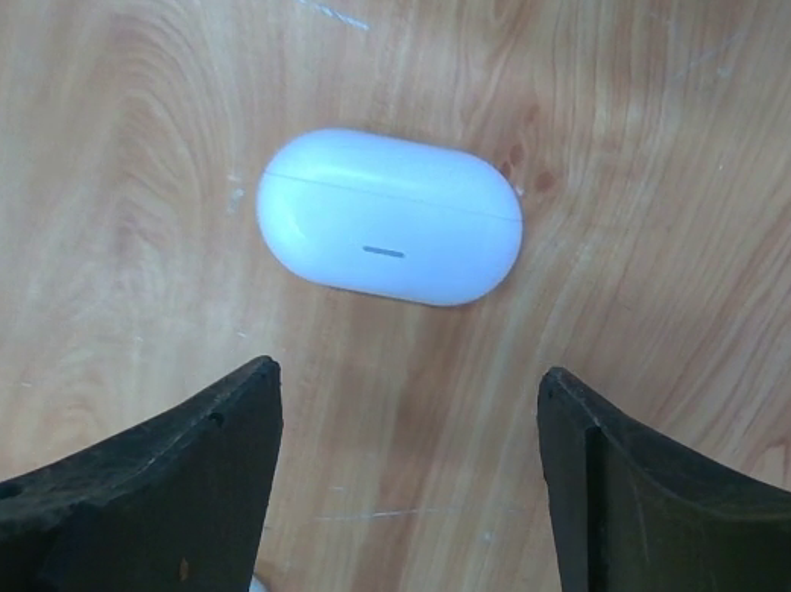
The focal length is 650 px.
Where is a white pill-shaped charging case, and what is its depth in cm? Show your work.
Pixel: (389, 213)
Opposite edges: (258, 192), (520, 242)
Span in the image = √((520 - 258)² + (242 - 192)²) = 267 px
Physical span ≈ 6.6 cm
Distance from the camera = focal length × physical span / span in the image = 650 × 6.6 / 267 = 16.1 cm
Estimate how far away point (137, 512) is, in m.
0.08
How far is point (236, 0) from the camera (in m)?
0.17
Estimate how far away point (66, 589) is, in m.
0.06
